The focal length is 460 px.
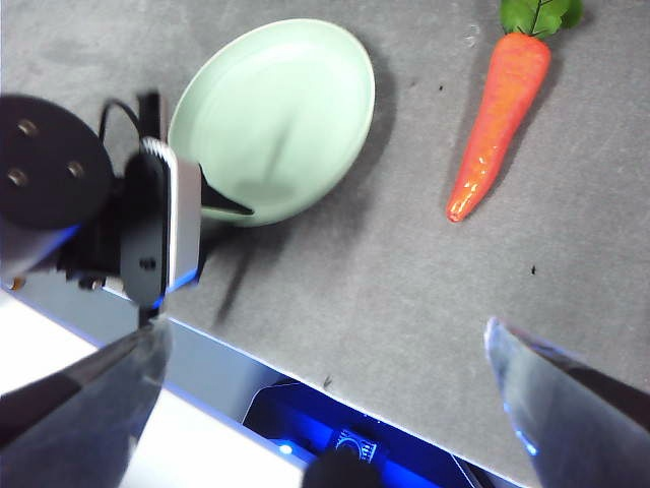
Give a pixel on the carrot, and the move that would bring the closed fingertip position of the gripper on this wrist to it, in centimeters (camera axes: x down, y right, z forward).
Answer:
(498,122), offset (-10.9, 11.4, 18.3)

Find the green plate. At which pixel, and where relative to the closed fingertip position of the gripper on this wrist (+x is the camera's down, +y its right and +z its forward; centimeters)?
[284, 102], offset (-15.7, -4.5, 29.3)

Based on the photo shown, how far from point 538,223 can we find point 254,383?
0.934 meters

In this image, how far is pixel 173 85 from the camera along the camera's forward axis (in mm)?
489

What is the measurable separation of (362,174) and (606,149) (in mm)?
174

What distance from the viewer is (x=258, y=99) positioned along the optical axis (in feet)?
1.444

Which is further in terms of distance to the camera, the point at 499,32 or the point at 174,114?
the point at 174,114

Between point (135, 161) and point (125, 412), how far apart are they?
17.0cm

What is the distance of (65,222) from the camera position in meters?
0.210

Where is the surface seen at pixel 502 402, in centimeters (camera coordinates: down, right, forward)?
(10.0, 10.6, 28.8)

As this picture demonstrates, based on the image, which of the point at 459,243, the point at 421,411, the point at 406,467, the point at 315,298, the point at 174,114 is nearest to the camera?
the point at 421,411

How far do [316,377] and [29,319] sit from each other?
32.0 centimetres

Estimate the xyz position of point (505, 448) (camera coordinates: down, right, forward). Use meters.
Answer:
(0.126, 0.105, 0.280)

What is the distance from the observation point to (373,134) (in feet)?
1.259

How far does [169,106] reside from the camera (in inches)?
18.92

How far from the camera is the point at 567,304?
29.2 cm

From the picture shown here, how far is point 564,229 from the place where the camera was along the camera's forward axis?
30.7 centimetres

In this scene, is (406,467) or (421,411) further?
(406,467)

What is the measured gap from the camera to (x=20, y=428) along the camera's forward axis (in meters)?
0.074
